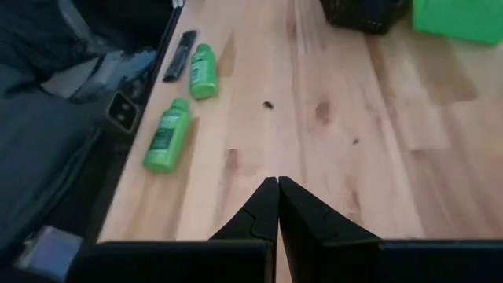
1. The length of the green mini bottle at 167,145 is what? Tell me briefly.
Around 97 mm long.
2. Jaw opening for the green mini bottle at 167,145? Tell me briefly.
Close to 35 mm.
